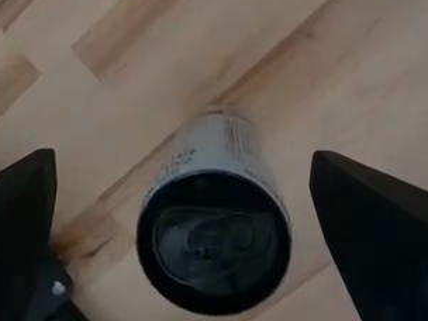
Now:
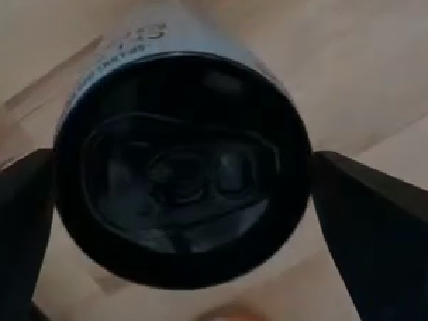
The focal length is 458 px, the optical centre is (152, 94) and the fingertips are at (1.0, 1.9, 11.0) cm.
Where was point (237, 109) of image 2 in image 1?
[244, 199]
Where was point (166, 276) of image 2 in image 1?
[214, 308]
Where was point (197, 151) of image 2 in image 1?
[223, 225]
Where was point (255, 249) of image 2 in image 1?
[264, 283]
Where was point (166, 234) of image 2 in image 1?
[210, 281]
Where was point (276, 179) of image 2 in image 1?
[269, 235]
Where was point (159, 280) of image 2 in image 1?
[210, 311]
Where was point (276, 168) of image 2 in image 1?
[271, 232]
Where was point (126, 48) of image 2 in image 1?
[169, 170]
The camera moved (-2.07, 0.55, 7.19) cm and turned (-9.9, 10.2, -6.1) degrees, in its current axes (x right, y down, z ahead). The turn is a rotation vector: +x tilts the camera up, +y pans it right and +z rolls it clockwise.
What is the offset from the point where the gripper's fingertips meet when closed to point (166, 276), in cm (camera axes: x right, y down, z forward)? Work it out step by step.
In image 1: (214, 308)
Lens distortion: small
Corrected for the turn = (214, 308) rotated by (9.9, -10.2, 6.1) degrees = (113, 218)
Shift in y = 218 - 276 = -58 px
Pixels from centre = 218 - 94 = 124 px
Depth = (focal length * move down - pixels from centre * move ahead) / shift = (458 * 0.55 - 124 * 7.19) / (-58) = (251.9 - 891.56) / (-58) = -639.66 / (-58) = 11.0 cm
Right of the camera = (x - centre x) * depth / focal length = (166 - 152) * 11.0 / 458 = 0.3 cm
Down from the camera = (y - centre y) * depth / focal length = (276 - 94) * 11.0 / 458 = 4.4 cm
Offset = (right, down, depth) - fingertips = (0.3, 4.4, 11.0) - (1.0, 1.9, 11.0) = (-0.7, 2.5, 0.0) cm
Between the fingers? no
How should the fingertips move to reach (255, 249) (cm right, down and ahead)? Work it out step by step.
In image 1: (264, 283)
Lens distortion: small
Corrected for the turn = (264, 283) rotated by (9.9, -10.2, 6.1) degrees = (162, 198)
Shift in x = 162 - 255 = -93 px
Pixels from centre = 162 - 152 = 10 px
Depth = (focal length * move right - pixels from centre * move ahead) / shift = (458 * (-2.07) - 10 * 7.19) / (-93) = (-948.06 - 71.9) / (-93) = -1019.96 / (-93) = 11.0 cm
Right of the camera = (x - centre x) * depth / focal length = (255 - 152) * 11.0 / 458 = 2.5 cm
Down from the camera = (y - centre y) * depth / focal length = (249 - 94) * 11.0 / 458 = 3.7 cm
Offset = (right, down, depth) - fingertips = (2.5, 3.7, 11.0) - (1.0, 1.9, 11.0) = (1.5, 1.8, 0.0) cm
Between the fingers? maybe
